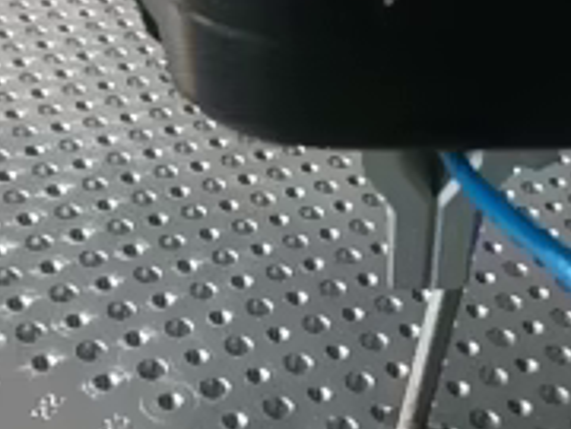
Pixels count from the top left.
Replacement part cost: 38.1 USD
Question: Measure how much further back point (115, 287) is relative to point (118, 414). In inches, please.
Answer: Just about 1.8 inches.

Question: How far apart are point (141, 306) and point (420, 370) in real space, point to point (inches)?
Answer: The distance is about 4.0 inches.

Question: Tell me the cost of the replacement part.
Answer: 38.1 USD

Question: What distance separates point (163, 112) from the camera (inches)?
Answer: It's roughly 16.5 inches from the lens.

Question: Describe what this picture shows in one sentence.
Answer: Grey gripper jaws beneath a dark housing meet a thin rod above a silvery surface full of holes, with a blue cable at the right.

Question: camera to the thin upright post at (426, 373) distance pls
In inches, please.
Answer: That's 10.1 inches.

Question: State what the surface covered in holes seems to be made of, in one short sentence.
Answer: It seems to be made of metal.

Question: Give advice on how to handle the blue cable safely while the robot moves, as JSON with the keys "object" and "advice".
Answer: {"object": "blue cable", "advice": "Keep it slack and clear of the moving jaws, and avoid pulling or sharply bending it."}

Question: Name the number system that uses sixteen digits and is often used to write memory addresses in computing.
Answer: Hexadecimal

